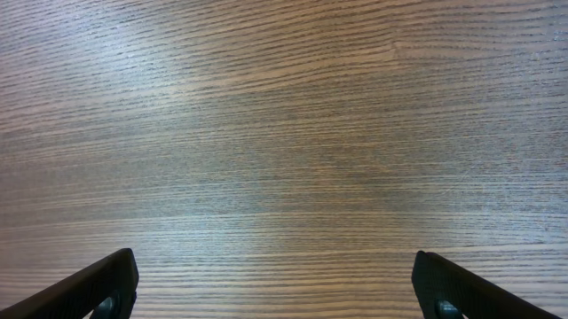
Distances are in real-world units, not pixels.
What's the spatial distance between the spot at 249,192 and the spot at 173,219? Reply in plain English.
The spot at 249,192 and the spot at 173,219 sit about 6.6 cm from each other.
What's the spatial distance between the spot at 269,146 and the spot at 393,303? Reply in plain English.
The spot at 269,146 and the spot at 393,303 sit about 14.9 cm from each other.
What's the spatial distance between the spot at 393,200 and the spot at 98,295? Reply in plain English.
The spot at 393,200 and the spot at 98,295 sit about 16.3 cm from each other.
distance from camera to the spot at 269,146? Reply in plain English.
The estimated depth of the spot at 269,146 from the camera is 18.4 cm.
